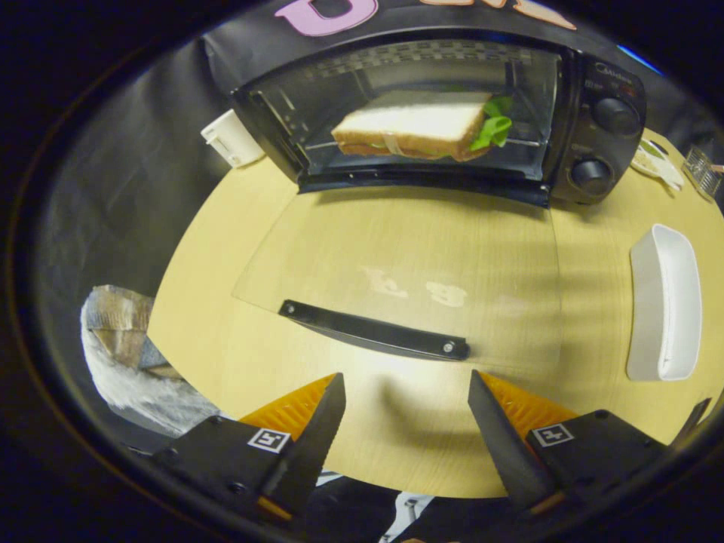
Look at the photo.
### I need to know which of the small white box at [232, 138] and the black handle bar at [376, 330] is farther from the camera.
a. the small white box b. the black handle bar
a

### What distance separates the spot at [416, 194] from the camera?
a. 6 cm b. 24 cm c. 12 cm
b

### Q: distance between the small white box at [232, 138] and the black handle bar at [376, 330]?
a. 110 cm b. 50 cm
b

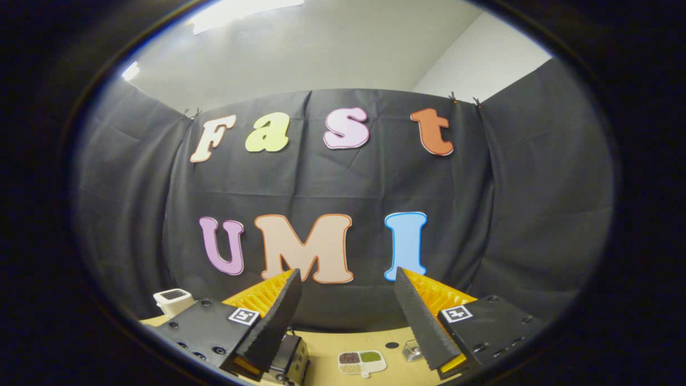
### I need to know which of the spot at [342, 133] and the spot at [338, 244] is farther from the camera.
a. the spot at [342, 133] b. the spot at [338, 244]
a

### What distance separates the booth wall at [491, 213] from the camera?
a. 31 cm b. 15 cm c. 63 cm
c

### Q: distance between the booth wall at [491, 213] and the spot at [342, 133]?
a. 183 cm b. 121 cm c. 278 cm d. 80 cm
d

